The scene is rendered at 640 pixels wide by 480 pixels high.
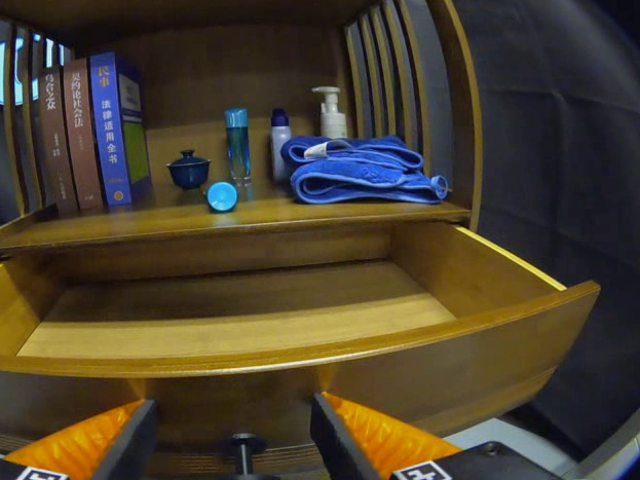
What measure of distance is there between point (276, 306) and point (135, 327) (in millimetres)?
160

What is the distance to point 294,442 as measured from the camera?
5.67 inches

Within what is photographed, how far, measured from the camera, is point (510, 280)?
0.273 m

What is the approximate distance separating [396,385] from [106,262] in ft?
1.305

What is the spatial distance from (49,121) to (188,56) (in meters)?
0.309

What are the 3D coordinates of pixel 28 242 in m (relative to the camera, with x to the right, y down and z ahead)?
(-0.290, -0.004, 0.246)

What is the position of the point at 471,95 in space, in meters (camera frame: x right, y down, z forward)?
(0.175, -0.177, 0.306)

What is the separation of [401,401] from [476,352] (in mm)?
49

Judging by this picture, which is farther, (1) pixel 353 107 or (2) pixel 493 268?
(1) pixel 353 107

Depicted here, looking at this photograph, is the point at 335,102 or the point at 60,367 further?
the point at 335,102

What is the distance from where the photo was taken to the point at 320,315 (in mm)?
358

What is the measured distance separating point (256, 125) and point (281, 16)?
26.9cm

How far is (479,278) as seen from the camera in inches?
12.57

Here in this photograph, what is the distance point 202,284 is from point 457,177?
13.79 inches

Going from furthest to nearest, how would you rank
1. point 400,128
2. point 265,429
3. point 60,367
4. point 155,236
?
point 400,128
point 155,236
point 265,429
point 60,367

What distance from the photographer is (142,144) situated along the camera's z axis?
20.62 inches

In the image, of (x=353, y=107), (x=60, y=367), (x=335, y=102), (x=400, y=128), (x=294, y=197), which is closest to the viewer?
(x=60, y=367)

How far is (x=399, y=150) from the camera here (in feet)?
1.308

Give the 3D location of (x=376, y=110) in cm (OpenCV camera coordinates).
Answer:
(10.9, -25.0, 53.3)

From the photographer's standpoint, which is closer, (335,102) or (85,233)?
(85,233)

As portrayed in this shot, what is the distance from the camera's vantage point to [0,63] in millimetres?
525

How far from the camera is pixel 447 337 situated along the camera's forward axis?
0.148 m

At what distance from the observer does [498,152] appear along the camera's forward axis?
33.20 inches
